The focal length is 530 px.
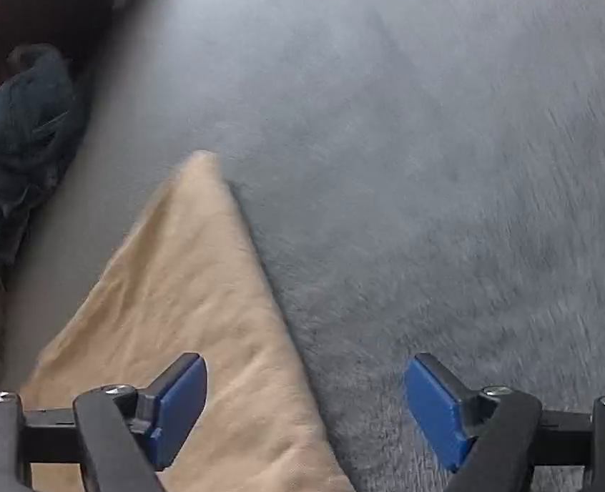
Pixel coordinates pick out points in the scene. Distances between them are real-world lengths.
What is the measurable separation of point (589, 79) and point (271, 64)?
0.204 metres

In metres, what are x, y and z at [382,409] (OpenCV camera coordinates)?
(0.028, 0.058, 0.182)

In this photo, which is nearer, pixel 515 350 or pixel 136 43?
pixel 515 350

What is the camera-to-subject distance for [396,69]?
23.2 cm

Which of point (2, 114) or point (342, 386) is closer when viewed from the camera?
point (342, 386)

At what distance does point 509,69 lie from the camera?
0.613 ft

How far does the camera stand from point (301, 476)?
168mm

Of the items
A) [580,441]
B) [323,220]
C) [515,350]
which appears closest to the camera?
[580,441]

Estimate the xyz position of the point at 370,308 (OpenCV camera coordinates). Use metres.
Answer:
(0.026, 0.024, 0.201)

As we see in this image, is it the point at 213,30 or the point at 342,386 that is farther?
the point at 213,30

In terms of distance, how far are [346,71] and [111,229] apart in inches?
9.56

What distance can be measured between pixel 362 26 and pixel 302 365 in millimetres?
174

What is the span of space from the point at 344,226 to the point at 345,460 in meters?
0.096

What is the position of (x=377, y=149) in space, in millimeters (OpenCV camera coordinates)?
(32, -42, 225)

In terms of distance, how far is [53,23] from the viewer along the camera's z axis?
60.9cm

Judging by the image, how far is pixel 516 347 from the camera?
15.4cm

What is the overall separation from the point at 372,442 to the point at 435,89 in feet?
0.466

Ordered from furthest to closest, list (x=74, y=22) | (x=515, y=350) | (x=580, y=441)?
(x=74, y=22) > (x=515, y=350) > (x=580, y=441)

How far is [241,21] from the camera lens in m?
0.374

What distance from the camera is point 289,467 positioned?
0.172 meters

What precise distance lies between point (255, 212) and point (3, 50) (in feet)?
1.822

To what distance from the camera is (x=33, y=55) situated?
0.576m

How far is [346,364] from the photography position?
0.200 meters
